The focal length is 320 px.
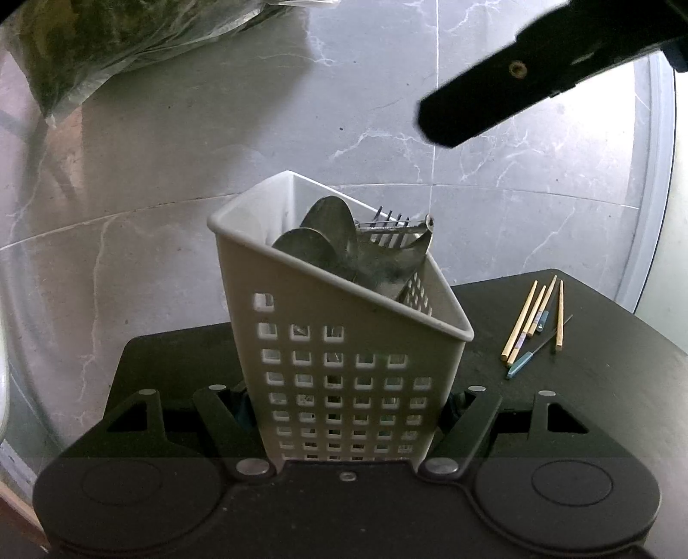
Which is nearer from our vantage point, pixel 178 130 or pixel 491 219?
pixel 178 130

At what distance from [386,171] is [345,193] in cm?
5.0

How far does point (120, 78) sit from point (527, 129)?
0.487 metres

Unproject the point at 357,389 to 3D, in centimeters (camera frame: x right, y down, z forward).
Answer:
(0.4, 3.0, 9.8)

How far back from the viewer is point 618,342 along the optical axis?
29.4 cm

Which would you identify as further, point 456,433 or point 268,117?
point 268,117

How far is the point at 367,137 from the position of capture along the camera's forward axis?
0.297 meters

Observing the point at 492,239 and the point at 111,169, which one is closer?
the point at 111,169

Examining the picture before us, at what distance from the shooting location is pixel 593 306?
375 mm

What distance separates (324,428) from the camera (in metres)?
0.107

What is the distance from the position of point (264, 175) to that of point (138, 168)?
0.123 meters

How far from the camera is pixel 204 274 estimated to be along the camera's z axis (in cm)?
30.2

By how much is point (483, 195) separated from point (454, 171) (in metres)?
0.061

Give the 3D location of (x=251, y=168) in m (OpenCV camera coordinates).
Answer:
(-0.087, -0.115, 0.273)

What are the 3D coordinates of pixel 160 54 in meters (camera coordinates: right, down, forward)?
(-0.130, -0.168, 0.151)

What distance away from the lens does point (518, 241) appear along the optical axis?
1.435 ft

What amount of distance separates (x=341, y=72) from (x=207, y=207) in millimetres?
182

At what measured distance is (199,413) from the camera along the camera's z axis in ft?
0.263

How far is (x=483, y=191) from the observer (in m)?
0.375

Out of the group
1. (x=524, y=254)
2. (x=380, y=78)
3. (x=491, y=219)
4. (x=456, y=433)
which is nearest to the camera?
(x=456, y=433)

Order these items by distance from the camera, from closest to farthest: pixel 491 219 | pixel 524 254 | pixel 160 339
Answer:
pixel 160 339 → pixel 491 219 → pixel 524 254

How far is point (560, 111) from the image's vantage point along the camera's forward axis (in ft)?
1.169

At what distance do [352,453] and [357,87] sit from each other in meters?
0.306
